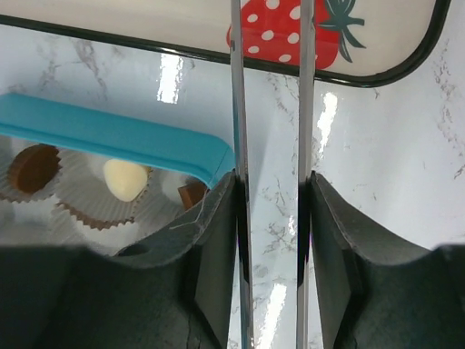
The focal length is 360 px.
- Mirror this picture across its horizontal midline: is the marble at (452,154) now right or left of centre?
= right
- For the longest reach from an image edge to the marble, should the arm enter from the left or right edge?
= left
